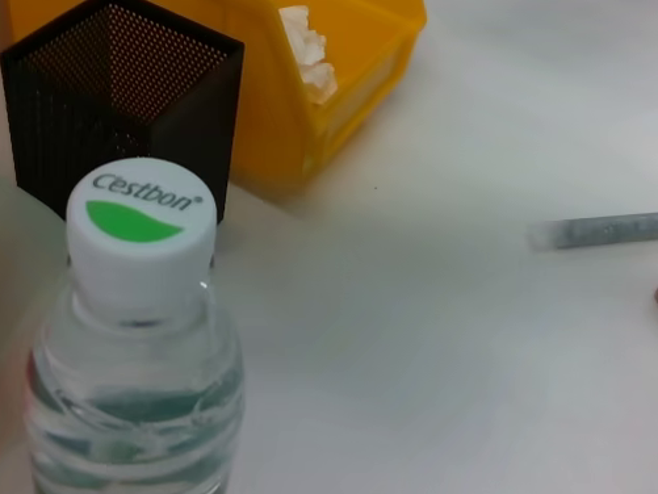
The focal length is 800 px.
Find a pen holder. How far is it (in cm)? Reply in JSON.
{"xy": [124, 78], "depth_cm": 38.8}
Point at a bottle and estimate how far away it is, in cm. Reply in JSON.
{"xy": [135, 406], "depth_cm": 19.1}
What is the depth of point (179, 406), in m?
0.196
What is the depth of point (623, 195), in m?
0.484
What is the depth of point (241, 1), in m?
0.364
